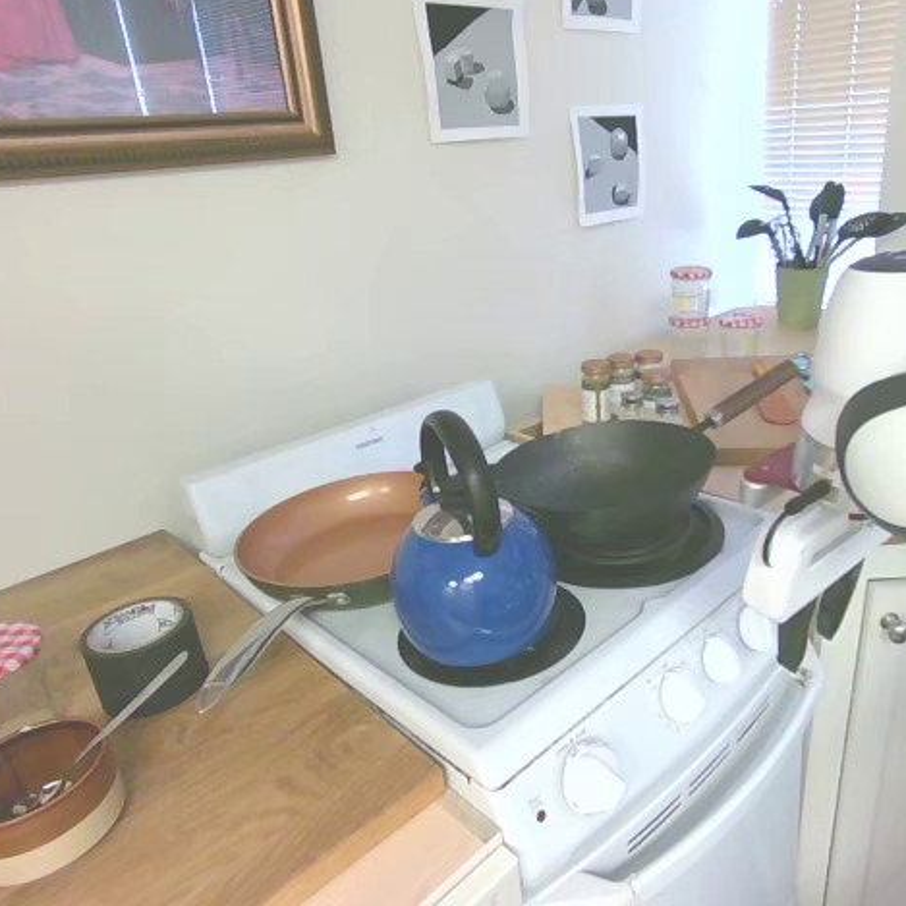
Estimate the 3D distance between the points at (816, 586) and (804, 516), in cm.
6.6
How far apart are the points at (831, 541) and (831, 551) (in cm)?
0.7
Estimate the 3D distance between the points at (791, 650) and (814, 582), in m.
0.104
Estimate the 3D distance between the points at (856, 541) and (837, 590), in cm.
7.2
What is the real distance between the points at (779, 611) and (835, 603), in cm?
13.4
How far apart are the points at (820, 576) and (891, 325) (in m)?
0.198
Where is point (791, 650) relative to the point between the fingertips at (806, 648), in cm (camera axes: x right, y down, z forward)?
-2.2, -0.5, -2.4
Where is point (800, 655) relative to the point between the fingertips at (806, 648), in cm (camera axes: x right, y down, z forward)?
-1.6, -0.2, -3.1
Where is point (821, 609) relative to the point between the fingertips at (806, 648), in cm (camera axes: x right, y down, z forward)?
1.3, -3.4, -0.1
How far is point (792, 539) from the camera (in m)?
0.528
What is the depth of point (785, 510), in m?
0.526
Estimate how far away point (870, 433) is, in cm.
41.4
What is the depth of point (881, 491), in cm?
41.3
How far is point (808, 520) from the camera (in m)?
0.539
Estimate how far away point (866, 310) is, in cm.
48.6
